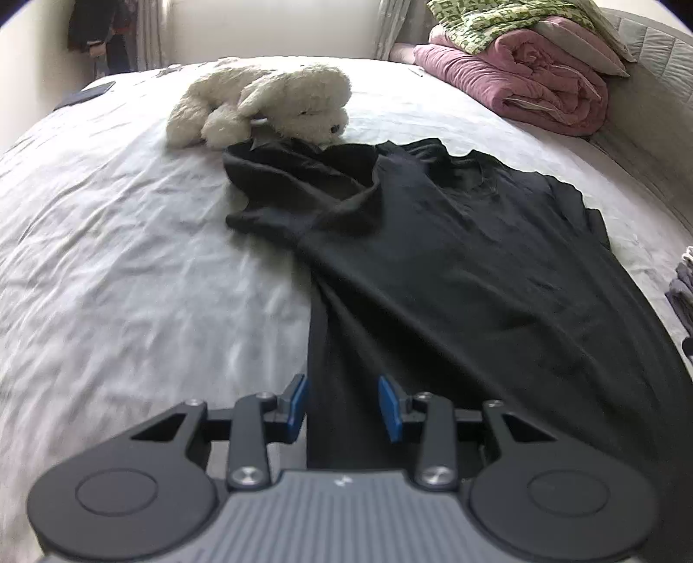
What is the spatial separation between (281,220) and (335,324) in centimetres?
10.0

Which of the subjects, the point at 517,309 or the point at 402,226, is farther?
the point at 402,226

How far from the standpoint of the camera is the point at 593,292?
0.267 meters

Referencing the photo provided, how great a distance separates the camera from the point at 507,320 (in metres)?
0.230

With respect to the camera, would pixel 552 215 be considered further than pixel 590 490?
Yes

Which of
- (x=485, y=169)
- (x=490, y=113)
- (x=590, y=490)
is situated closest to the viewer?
(x=590, y=490)

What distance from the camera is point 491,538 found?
41 mm

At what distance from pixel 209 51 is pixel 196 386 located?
2477 millimetres

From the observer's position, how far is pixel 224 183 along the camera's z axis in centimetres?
32.1

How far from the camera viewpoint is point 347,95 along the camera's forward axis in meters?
0.384

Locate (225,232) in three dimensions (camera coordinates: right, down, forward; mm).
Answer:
(-104, -65, 270)

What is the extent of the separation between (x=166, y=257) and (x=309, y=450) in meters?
0.195

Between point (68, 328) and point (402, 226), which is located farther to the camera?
point (402, 226)

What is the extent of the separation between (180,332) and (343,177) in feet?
0.692

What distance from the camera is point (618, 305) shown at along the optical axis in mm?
261

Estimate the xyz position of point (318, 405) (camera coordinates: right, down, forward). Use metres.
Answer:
(-0.013, 0.055, 0.173)

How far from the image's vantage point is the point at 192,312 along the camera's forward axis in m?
0.210

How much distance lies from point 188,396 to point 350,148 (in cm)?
29.9

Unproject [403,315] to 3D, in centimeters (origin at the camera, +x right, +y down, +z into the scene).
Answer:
(4.0, 0.7, 21.0)

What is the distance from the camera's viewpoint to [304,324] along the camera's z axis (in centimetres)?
21.2

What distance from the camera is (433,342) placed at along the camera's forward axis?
0.196 metres

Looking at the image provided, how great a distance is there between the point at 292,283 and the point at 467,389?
14.1cm

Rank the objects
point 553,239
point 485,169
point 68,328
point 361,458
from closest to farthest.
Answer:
point 361,458, point 68,328, point 553,239, point 485,169
